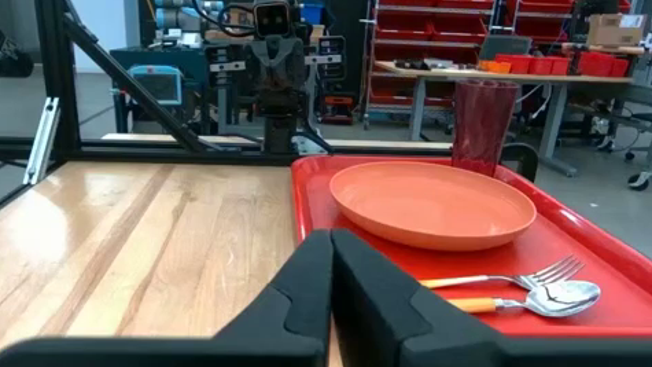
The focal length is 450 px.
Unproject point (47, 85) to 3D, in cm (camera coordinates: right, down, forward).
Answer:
(-43.3, -15.1, 64.5)

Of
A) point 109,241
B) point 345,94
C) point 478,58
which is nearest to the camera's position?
point 109,241

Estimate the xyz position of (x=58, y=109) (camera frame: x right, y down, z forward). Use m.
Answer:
(-0.418, -0.115, 0.651)

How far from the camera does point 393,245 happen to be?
19.51 inches

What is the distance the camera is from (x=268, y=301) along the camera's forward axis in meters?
0.069

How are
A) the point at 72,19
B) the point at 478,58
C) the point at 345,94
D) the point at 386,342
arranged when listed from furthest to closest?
the point at 345,94, the point at 478,58, the point at 72,19, the point at 386,342

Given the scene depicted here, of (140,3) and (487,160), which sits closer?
(487,160)

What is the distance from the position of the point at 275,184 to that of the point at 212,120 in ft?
7.329

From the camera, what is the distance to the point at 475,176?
652mm

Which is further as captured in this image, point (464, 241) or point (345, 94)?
point (345, 94)

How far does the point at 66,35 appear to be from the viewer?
62.2 cm

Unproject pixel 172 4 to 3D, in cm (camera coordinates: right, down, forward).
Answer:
(-92.5, -107.4, 255.9)

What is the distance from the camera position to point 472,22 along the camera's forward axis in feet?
13.040

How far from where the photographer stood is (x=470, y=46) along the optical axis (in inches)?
153.91

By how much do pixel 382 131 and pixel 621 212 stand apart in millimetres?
1832

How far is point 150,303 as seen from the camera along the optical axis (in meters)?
0.367

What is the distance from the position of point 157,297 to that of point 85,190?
29.1 centimetres

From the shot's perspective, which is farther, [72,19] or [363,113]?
[363,113]

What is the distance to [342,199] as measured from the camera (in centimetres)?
56.3

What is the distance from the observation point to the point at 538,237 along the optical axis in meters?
0.546

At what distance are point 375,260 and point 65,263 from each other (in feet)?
1.394

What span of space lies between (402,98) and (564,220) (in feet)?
11.671

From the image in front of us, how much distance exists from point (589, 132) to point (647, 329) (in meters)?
4.536
